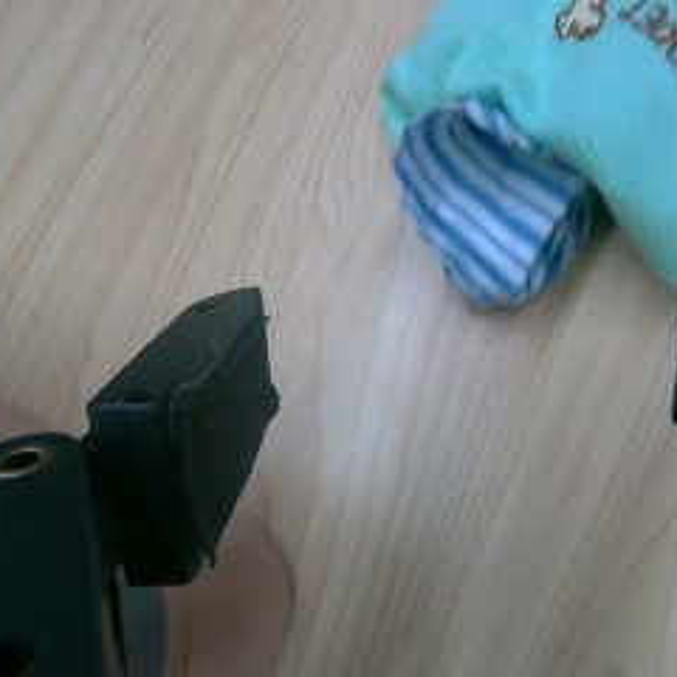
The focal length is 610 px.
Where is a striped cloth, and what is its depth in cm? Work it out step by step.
Location: (497, 201)
Edges: (411, 124), (559, 271)
Apparent size = sqrt((559 - 411)**2 + (271 - 124)**2) = 209 px
Actual size ~ 6.6 cm
Depth = focal length * actual size / apparent size = 610 * 6.6 / 209 = 19.3 cm
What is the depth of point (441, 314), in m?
0.211
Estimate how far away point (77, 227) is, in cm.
27.2
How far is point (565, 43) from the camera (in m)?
0.181
